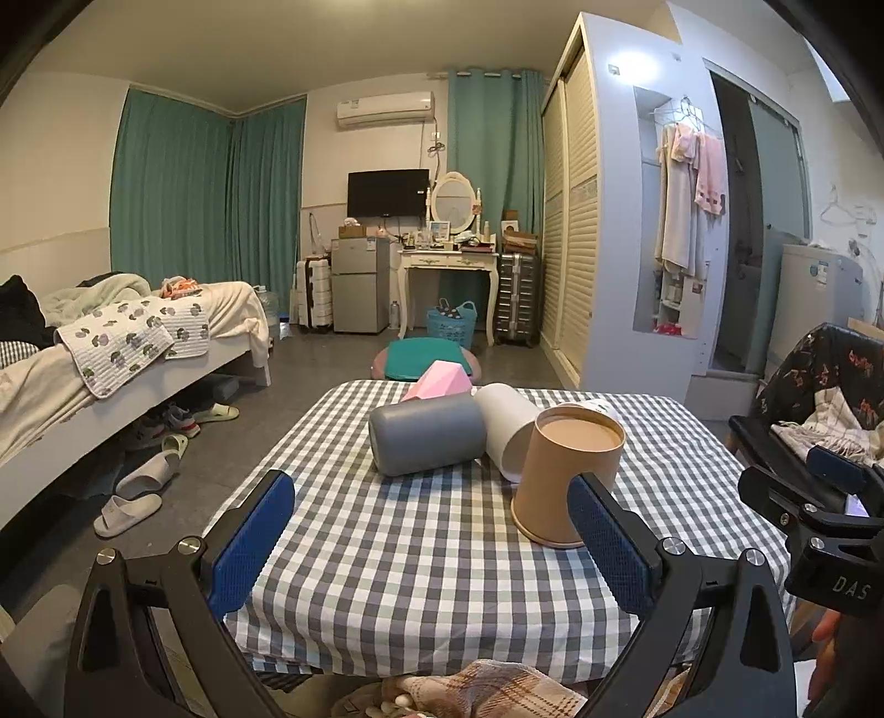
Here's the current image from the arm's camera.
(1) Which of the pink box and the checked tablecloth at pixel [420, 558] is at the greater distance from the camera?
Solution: The pink box
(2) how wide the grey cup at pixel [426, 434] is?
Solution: Around 2.7 in
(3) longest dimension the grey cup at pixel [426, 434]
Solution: Around 4.3 in
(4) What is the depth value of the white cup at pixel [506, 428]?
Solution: Around 11.9 in
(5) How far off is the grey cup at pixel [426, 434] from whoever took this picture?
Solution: Around 12.1 in
